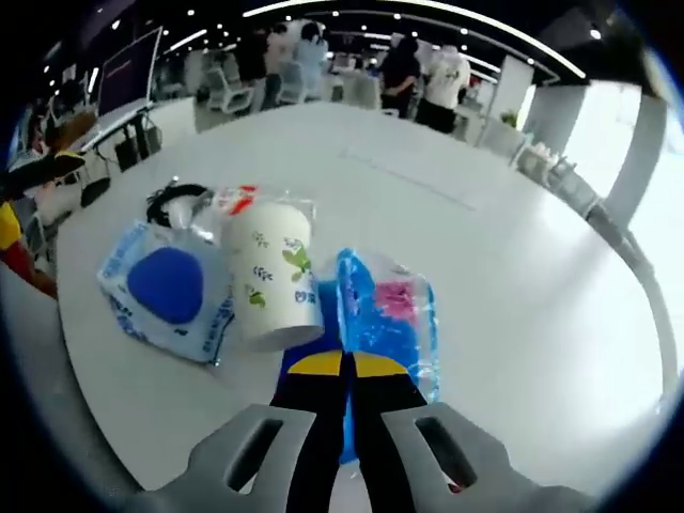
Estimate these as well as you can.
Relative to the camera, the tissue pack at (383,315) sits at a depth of 12 centimetres.
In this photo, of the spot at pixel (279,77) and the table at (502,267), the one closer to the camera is the table at (502,267).
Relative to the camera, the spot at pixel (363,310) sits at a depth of 12 centimetres.
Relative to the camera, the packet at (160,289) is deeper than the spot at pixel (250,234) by 4 centimetres.
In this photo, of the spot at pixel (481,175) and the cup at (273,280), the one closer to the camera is the cup at (273,280).
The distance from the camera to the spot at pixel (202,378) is 13 centimetres.
